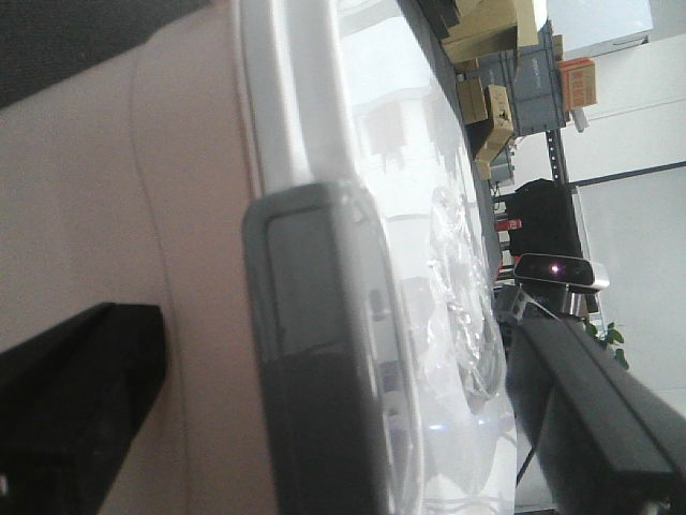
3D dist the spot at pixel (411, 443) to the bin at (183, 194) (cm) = 7
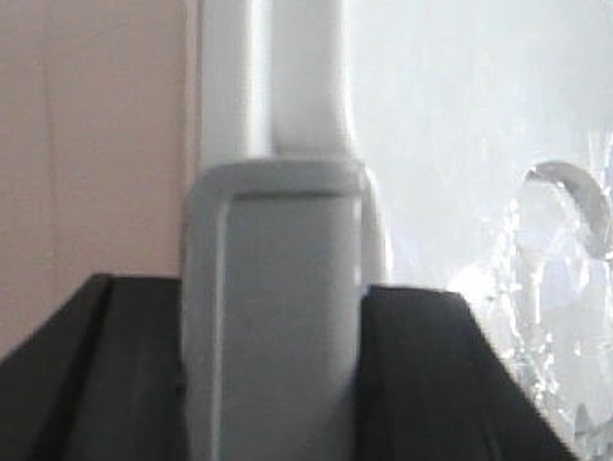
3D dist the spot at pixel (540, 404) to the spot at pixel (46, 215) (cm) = 13
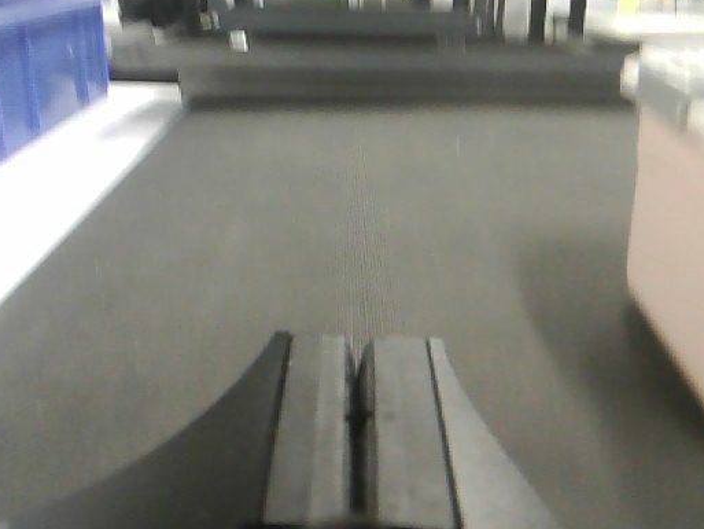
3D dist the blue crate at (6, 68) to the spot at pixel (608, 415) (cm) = 71
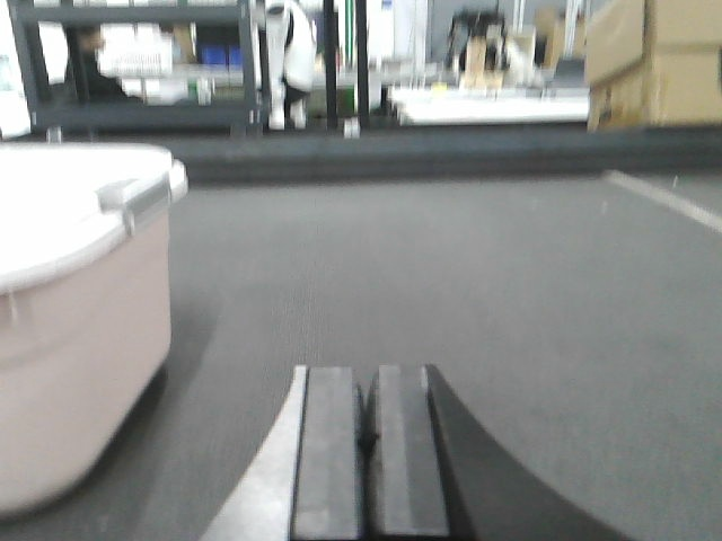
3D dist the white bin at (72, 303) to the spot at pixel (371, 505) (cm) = 24
